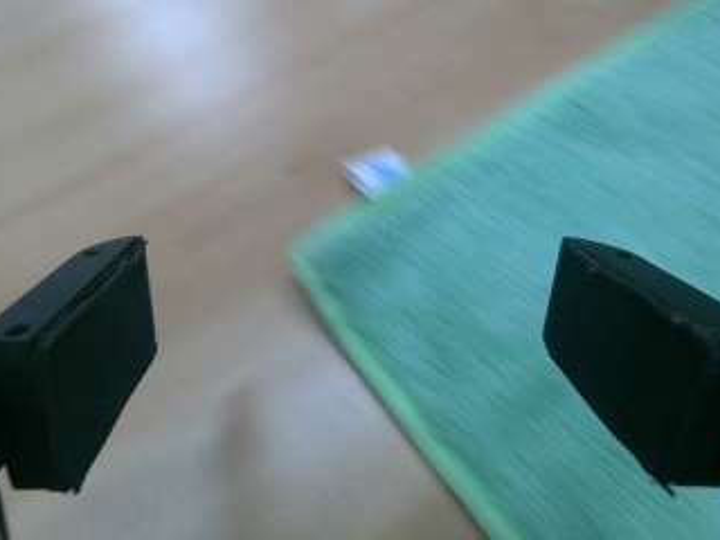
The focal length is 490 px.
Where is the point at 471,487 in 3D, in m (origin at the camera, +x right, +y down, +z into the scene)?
(0.029, 0.056, 0.129)

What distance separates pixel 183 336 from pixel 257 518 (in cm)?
5.7

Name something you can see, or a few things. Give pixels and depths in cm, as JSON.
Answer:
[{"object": "small white label", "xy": [376, 172], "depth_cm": 17.7}]

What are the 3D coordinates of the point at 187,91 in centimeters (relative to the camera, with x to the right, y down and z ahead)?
(-7.1, -7.4, 19.7)

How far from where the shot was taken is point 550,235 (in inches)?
6.49

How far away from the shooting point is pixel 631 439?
0.08 meters

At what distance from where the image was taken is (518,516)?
12.6cm

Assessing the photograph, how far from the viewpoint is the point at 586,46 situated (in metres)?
0.21

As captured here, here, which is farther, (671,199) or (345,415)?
(671,199)

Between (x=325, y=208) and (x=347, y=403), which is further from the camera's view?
(x=325, y=208)

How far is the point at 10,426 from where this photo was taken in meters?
0.06

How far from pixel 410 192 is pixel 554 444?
9.0 cm

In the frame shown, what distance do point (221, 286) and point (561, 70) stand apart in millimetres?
158

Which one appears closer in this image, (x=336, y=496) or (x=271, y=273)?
(x=336, y=496)

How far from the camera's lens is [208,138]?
0.18 m

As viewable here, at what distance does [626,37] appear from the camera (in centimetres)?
21.0

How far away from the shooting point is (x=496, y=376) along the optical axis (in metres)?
0.14

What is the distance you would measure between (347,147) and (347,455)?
108mm
